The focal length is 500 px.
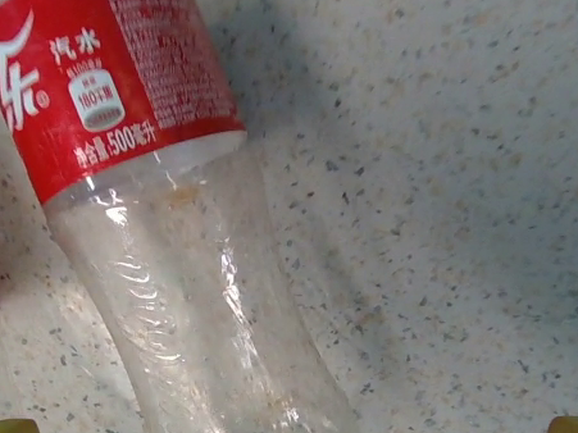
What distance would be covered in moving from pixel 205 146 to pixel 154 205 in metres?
0.021

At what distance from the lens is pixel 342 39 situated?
173mm

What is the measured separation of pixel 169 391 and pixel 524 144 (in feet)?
0.451

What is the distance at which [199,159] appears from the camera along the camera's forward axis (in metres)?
0.137

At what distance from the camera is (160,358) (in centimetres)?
13.6

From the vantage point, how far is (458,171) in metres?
0.171

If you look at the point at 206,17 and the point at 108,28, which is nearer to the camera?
the point at 108,28

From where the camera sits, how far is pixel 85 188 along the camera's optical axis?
0.125 metres

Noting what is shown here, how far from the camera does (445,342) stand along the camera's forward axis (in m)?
0.174

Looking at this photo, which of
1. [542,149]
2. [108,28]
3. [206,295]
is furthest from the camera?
[542,149]

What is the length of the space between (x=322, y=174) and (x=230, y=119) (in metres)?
0.047

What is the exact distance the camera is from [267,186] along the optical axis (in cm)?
17.7

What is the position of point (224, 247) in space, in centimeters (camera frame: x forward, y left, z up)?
(15.8, 2.0, -1.0)

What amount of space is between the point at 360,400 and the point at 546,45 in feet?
0.443

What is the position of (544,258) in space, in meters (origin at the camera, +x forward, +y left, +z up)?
(0.170, -0.087, -0.014)

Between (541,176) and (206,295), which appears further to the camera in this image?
(541,176)

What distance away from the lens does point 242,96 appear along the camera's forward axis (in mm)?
176
